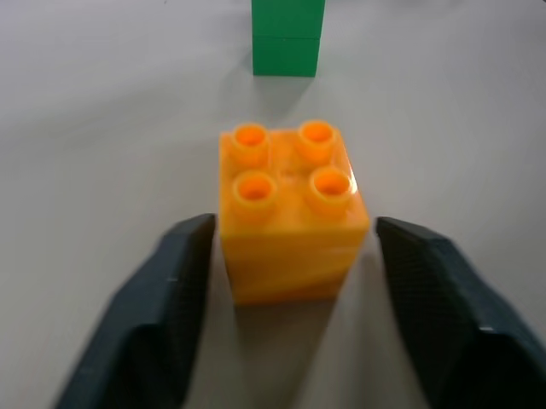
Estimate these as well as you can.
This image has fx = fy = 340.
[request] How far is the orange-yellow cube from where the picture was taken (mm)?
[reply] 77
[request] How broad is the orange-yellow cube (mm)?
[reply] 34
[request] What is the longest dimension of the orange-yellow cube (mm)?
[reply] 49
